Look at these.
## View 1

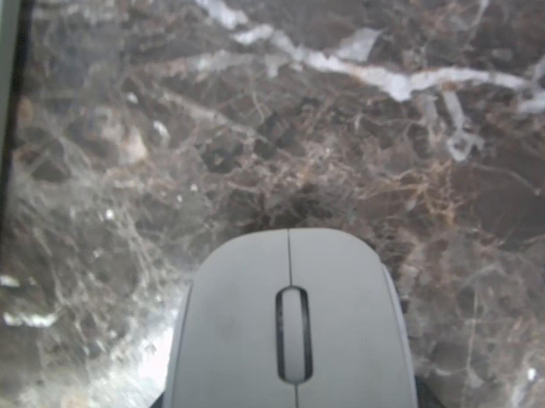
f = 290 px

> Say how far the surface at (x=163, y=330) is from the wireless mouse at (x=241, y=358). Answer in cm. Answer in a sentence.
The distance separating the surface at (x=163, y=330) and the wireless mouse at (x=241, y=358) is roughly 4.2 cm.
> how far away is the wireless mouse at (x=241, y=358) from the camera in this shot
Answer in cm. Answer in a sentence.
The camera depth at the wireless mouse at (x=241, y=358) is 6.9 cm.
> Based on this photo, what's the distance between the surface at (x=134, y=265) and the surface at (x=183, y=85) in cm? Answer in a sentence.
In the real scene, the surface at (x=134, y=265) and the surface at (x=183, y=85) are separated by 5.6 cm, point to point.
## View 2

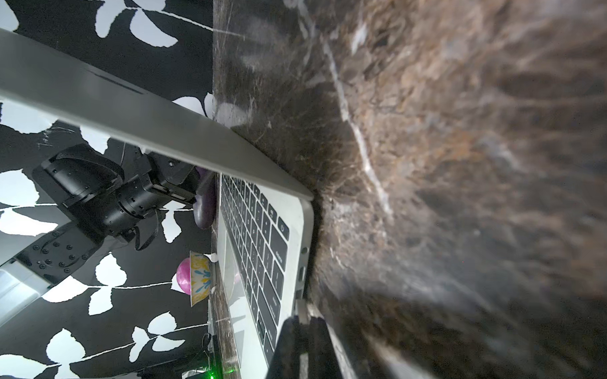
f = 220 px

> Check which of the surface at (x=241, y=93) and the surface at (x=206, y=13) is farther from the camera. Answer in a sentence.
Depth comparison of the surface at (x=241, y=93) and the surface at (x=206, y=13): the farther is the surface at (x=206, y=13).
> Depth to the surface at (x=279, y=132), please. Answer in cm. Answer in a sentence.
The camera sees the surface at (x=279, y=132) at a depth of 15.6 cm.
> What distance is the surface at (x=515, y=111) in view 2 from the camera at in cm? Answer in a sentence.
Looking through the camera, the surface at (x=515, y=111) in view 2 is about 4.4 cm away.
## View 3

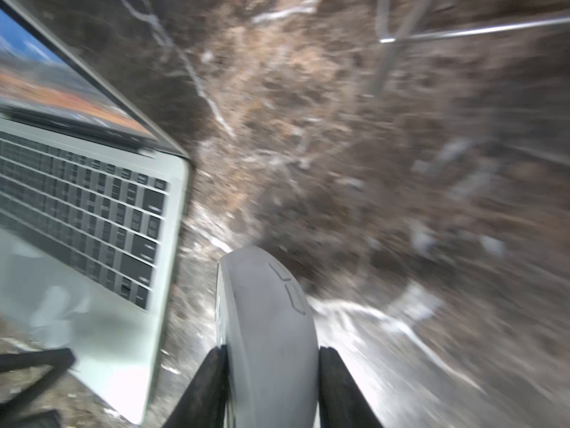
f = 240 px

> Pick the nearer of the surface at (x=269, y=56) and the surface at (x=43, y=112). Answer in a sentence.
Of the two, the surface at (x=269, y=56) and the surface at (x=43, y=112), the one nearest the camera is the surface at (x=269, y=56).
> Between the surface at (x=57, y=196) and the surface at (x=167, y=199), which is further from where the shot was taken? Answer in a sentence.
Comparing the surface at (x=57, y=196) and the surface at (x=167, y=199), the more distant object is the surface at (x=57, y=196).
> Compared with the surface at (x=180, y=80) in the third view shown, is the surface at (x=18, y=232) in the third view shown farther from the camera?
yes
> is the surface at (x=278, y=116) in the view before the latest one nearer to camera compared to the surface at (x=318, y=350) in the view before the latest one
no
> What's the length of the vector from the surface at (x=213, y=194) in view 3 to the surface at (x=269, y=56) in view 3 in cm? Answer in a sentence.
The Euclidean distance from the surface at (x=213, y=194) in view 3 to the surface at (x=269, y=56) in view 3 measures 9.6 cm.
